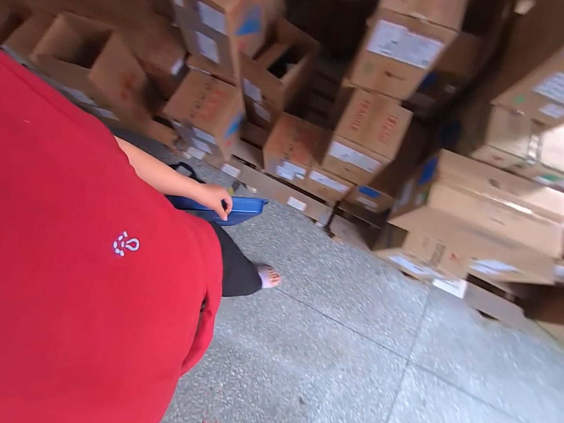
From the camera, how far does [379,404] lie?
1093 mm

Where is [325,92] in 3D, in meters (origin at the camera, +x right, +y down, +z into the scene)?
(0.239, -0.655, 1.313)

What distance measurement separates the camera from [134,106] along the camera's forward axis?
4.052ft

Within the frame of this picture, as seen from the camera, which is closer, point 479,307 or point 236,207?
point 236,207

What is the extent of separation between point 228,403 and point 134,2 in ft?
5.835

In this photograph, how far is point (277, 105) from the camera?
985 mm

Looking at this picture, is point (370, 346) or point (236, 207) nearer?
point (236, 207)

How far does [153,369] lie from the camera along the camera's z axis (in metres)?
0.232

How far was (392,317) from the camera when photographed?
46.82 inches

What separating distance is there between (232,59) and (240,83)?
0.130m

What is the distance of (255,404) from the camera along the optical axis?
3.544 feet

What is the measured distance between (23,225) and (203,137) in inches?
34.97

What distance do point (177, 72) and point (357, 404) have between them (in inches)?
66.71

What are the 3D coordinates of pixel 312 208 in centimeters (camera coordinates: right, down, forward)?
(14.9, -1.5, 117.7)

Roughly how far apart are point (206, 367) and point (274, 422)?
15.19 inches

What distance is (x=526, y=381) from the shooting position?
1104mm

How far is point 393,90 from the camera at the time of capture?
778 mm

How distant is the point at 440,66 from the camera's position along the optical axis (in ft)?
2.735

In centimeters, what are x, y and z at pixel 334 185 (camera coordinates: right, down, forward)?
(23.3, -11.4, 106.0)

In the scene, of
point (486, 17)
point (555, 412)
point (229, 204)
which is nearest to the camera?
point (229, 204)

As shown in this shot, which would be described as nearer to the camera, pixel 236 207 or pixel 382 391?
pixel 236 207

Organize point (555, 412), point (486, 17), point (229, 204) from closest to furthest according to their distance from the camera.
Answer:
point (229, 204) → point (486, 17) → point (555, 412)

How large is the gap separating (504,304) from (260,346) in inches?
45.49
